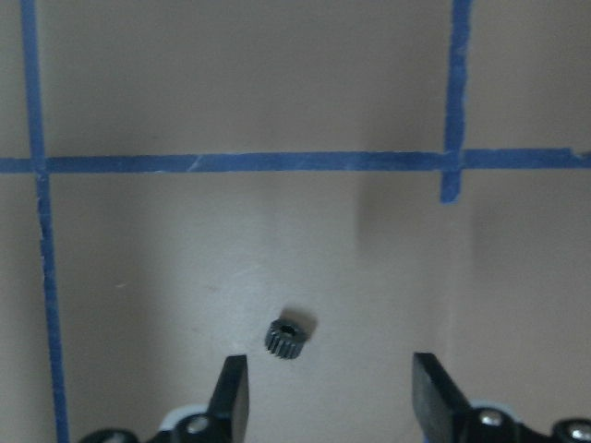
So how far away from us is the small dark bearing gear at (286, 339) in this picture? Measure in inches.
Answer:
About 9.6 inches
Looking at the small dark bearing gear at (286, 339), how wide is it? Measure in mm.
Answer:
About 21 millimetres
